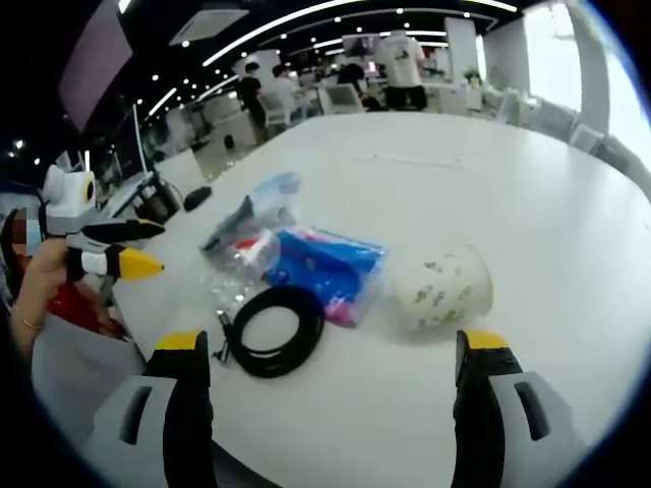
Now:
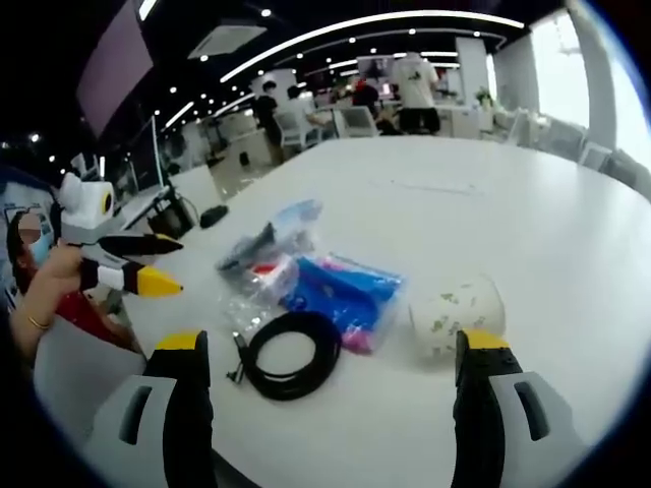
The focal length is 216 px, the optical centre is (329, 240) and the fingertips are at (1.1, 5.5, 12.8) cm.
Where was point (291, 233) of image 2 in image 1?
[271, 207]
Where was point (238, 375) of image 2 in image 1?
[224, 354]
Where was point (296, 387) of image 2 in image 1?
[281, 363]
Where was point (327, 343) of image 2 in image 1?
[310, 316]
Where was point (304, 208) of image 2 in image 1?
[283, 182]
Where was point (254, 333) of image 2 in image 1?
[238, 310]
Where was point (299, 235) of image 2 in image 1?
[280, 209]
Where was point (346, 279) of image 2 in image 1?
[328, 250]
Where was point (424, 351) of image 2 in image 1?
[409, 323]
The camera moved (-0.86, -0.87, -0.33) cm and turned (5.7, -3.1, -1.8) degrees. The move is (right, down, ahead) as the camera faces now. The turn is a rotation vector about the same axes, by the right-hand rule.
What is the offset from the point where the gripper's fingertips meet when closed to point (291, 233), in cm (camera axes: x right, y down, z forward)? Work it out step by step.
In image 1: (271, 207)
Lens distortion: small
Corrected for the turn = (271, 207) rotated by (-5.7, 3.1, 1.8) degrees = (285, 227)
Parallax in x = 285 − 291 = -6 px, too small to triangulate
Depth ≈ 26.3 cm
Right of the camera = (x − centre x) × depth ÷ focal length = (291 − 329) × 26.3 ÷ 216 = -4.6 cm
Down from the camera = (y − centre y) × depth ÷ focal length = (233 − 240) × 26.3 ÷ 216 = -0.9 cm
From the fingertips = (right, down, depth) − fingertips = (-4.6, -0.9, 26.3) − (1.1, 5.5, 12.8) = (-5.7, -6.4, 13.5) cm
Would closing now pinch that exact spot? no
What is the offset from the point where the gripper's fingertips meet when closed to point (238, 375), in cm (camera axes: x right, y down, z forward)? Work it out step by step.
In image 1: (224, 354)
Lens distortion: too large to triangulate
Depth ≈ 17.9 cm
Right of the camera ≈ -9.6 cm
Down from the camera ≈ 14.2 cm
From the fingertips = (right, down, depth) − fingertips = (-9.6, 14.2, 17.9) − (1.1, 5.5, 12.8) = (-10.7, 8.7, 5.1) cm
Would closing now pinch that exact spot? no
